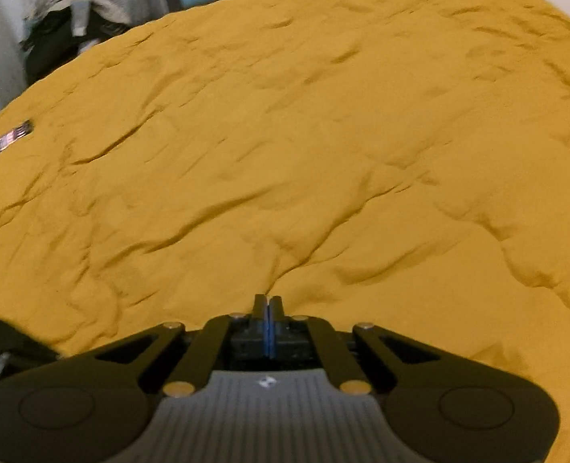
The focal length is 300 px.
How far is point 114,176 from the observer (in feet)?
1.120

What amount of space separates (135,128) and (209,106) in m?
0.121

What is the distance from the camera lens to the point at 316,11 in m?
0.590

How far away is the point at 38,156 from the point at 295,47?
1.704 feet

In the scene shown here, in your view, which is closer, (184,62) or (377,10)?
(184,62)

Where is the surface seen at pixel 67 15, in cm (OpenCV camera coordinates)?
(-138.1, -141.4, 117.7)

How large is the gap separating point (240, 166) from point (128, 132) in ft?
0.706

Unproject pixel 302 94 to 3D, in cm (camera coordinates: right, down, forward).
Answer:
(2.6, -19.2, 39.4)

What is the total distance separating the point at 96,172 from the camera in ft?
1.159

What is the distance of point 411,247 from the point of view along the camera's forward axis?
0.243 meters

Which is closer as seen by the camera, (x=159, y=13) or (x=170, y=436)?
(x=170, y=436)

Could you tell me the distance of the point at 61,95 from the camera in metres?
0.510

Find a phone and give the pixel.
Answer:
[7, 143]

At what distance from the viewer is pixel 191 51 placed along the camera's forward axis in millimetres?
514

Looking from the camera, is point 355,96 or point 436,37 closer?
point 355,96

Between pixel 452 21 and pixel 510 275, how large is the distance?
0.740 meters

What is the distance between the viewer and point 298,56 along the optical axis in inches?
18.38

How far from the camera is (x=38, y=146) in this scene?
41.9cm
